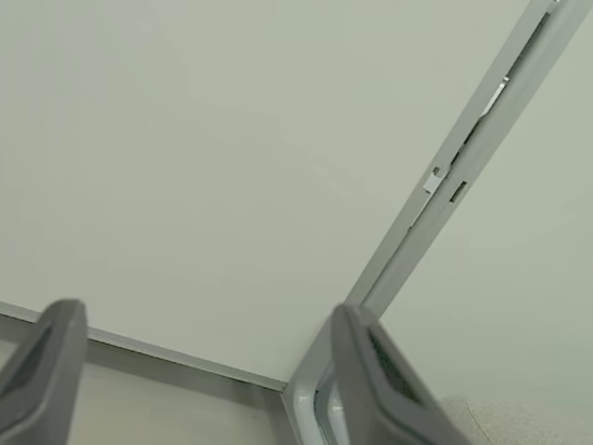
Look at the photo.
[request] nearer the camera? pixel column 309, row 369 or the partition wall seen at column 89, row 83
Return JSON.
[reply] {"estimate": "partition wall seen at column 89, row 83"}
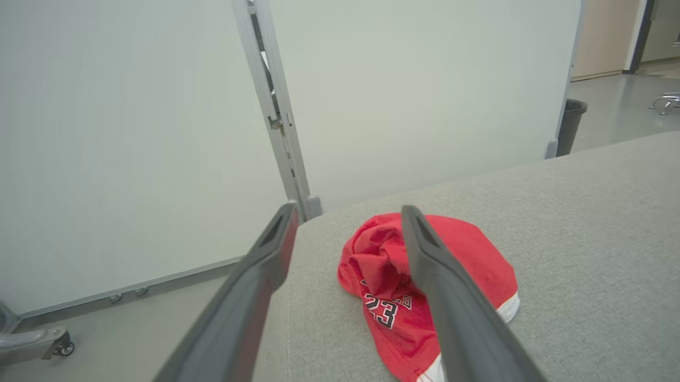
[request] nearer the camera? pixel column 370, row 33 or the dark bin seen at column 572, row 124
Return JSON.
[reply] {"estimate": "pixel column 370, row 33"}
